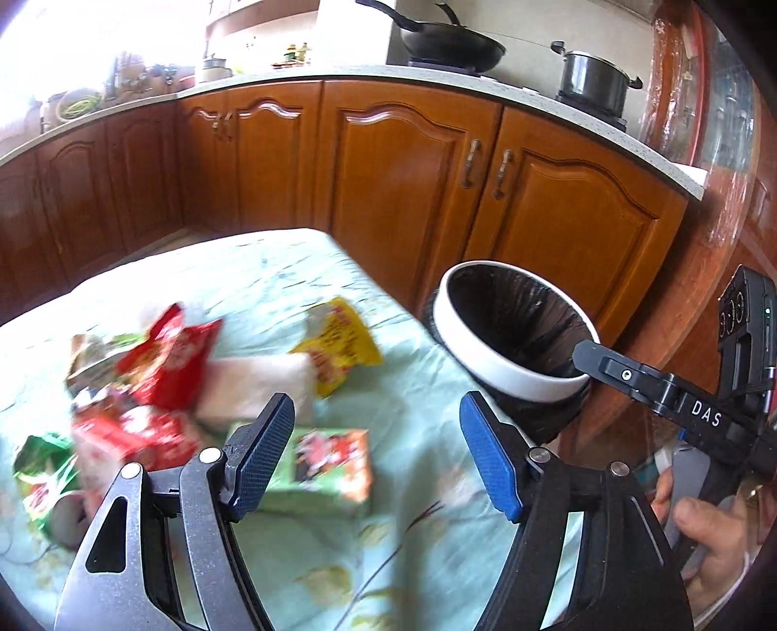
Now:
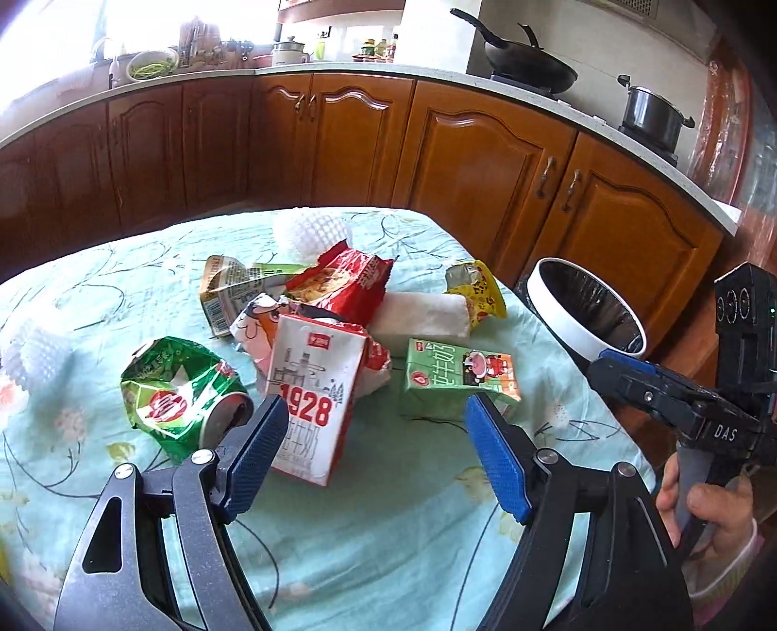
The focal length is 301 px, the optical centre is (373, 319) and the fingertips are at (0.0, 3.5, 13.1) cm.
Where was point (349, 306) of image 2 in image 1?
[160, 392]
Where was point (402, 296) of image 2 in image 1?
[235, 364]
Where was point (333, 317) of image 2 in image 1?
[146, 407]
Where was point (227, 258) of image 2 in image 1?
[87, 337]
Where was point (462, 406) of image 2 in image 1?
[296, 503]
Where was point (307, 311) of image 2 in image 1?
[128, 400]
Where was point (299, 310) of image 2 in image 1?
[118, 402]
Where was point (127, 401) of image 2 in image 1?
[20, 490]
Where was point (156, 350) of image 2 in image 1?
[29, 446]
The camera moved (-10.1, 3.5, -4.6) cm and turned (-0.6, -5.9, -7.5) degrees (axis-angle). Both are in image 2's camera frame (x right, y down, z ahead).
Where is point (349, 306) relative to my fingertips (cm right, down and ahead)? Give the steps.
In image 1: (160, 392)
Lens distortion: too large to triangulate
Depth by eye: about 19.9 cm
Right of the camera = (x - centre x) * depth / focal length = (349 - 373) * 19.9 / 301 = -1.6 cm
Down from the camera = (y - centre y) * depth / focal length = (306 - 319) * 19.9 / 301 = -0.9 cm
From the fingertips = (right, down, depth) - fingertips = (-1.6, -0.9, 19.9) - (0.0, 3.5, 13.1) = (-1.6, -4.4, 6.8) cm
Between the fingers? no
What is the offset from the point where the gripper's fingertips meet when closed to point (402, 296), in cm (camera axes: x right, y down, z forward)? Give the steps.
In image 1: (235, 364)
Lens distortion: too large to triangulate
Depth by eye: about 23.9 cm
Right of the camera = (x - centre x) * depth / focal length = (402 - 373) * 23.9 / 301 = 2.3 cm
Down from the camera = (y - centre y) * depth / focal length = (296 - 319) * 23.9 / 301 = -1.8 cm
From the fingertips = (right, down, depth) - fingertips = (2.3, -1.8, 23.9) - (0.0, 3.5, 13.1) = (2.3, -5.3, 10.8) cm
Between the fingers? no
